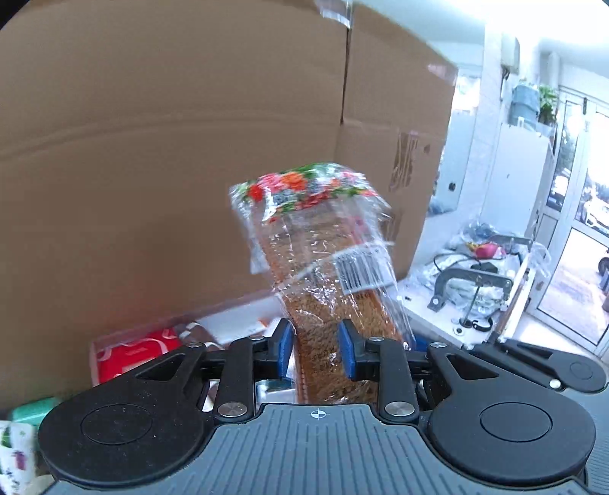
Question: Which is at less depth: the grey clamp at (466,274) or the red packet at (133,354)?
Answer: The red packet

Question: Which is at less depth: the surface at (328,135) or the large cardboard box at (171,152)?
Answer: The large cardboard box at (171,152)

Question: Which is at less depth: the surface at (315,359) or the surface at (401,169)?
Answer: The surface at (315,359)

Question: Which is at less depth: the surface at (209,37) or the surface at (282,450)?
Answer: The surface at (282,450)

Question: Which is at less depth: the surface at (184,141) or the surface at (310,311)?
Answer: The surface at (310,311)

Question: How far is the surface at (401,169) from the red packet at (133,354)? No need to be exact.
Answer: 47 cm

